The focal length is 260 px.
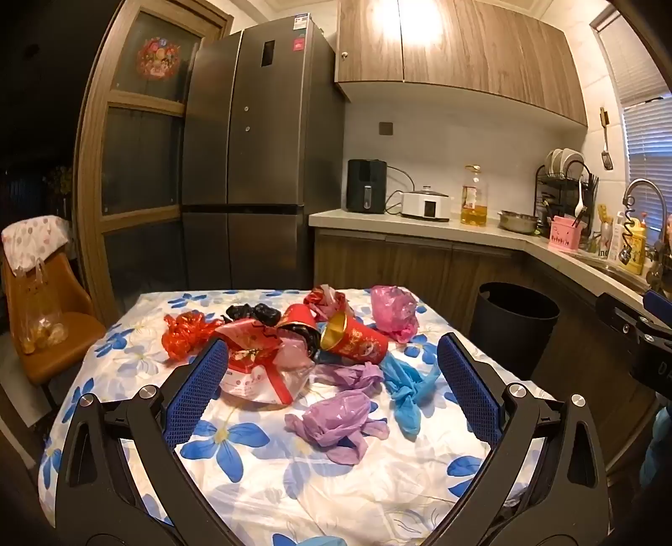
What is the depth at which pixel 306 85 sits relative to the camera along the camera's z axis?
87.7 cm

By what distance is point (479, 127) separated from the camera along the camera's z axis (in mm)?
1261

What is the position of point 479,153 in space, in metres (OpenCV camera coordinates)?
(0.923, -0.721, 1.311)

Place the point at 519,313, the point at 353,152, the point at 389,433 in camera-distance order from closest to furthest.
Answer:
the point at 389,433
the point at 519,313
the point at 353,152

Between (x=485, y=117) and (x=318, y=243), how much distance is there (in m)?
1.355

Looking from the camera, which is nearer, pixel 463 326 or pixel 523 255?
pixel 523 255

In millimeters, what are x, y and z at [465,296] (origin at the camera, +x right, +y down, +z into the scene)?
(595, 129, 1041)

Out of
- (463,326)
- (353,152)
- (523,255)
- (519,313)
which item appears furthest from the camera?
(353,152)

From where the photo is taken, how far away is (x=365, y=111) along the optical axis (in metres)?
1.440

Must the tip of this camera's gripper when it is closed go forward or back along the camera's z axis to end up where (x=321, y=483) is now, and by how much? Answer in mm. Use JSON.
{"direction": "forward", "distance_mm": 57}

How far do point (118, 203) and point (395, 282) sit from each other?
1.364m

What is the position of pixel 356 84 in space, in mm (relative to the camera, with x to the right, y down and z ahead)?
(125, -996, 1133)

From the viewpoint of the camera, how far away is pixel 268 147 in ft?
3.171

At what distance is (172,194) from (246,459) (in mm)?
1450

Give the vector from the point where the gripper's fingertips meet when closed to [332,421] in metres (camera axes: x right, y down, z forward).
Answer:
(-0.001, 0.131, 0.109)

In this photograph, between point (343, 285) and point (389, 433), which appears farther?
point (343, 285)

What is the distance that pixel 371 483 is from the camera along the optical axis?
7.56 inches

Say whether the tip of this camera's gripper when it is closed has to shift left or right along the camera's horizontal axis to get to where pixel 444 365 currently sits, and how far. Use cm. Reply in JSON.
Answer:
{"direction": "right", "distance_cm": 5.1}

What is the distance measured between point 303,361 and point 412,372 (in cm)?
15.4

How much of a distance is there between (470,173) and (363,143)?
698mm

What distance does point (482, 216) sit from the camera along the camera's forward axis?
1.223 meters

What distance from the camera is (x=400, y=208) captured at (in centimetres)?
145.2

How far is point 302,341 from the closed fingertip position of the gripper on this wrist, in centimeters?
24.1

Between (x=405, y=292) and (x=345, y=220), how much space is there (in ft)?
2.192

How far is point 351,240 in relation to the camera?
3.691 ft

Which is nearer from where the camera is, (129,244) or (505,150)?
(129,244)

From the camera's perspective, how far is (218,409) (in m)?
0.259
